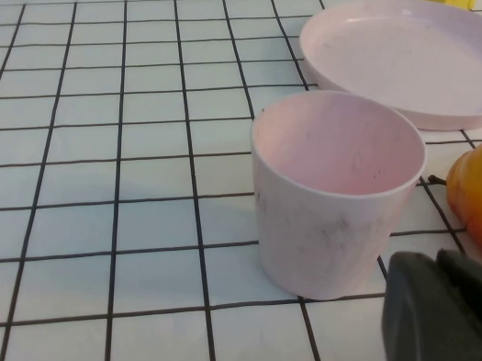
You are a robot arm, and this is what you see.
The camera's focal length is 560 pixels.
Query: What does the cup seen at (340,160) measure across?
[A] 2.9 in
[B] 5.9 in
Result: [A]
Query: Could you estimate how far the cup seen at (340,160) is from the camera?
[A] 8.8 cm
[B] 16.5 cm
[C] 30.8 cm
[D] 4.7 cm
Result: [C]
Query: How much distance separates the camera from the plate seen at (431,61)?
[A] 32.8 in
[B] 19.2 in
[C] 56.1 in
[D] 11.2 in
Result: [B]
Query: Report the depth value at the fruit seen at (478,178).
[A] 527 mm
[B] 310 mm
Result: [B]
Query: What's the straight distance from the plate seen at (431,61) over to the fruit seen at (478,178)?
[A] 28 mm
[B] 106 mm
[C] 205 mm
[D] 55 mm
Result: [C]
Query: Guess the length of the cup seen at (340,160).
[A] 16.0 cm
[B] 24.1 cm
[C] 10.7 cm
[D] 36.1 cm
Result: [C]
